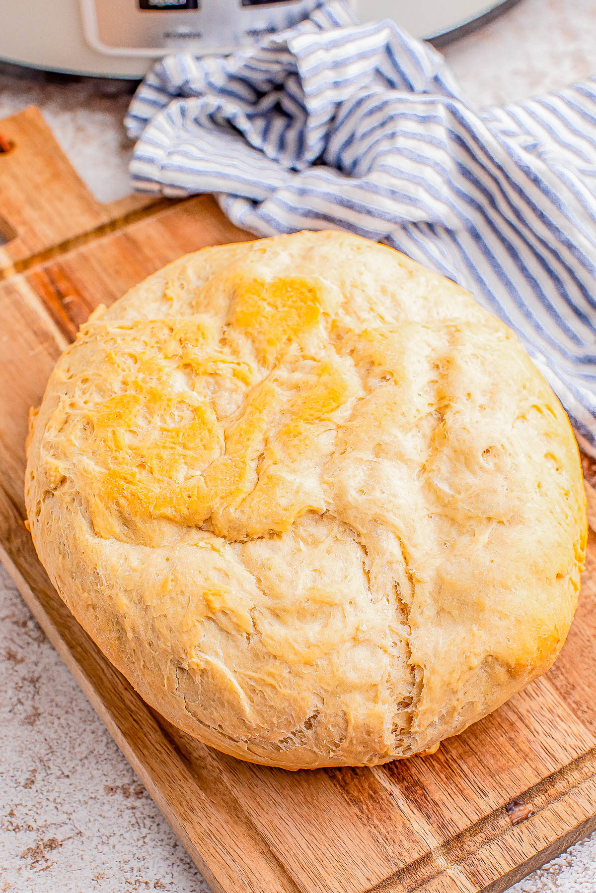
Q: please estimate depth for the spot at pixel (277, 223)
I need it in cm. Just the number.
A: 58.8
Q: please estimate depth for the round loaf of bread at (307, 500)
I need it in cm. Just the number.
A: 43.9
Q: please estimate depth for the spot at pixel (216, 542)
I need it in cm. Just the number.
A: 44.2
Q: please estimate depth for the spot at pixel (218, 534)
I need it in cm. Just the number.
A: 44.3
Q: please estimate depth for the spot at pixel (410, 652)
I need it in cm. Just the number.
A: 43.6
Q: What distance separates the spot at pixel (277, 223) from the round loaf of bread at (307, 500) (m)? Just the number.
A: 0.195
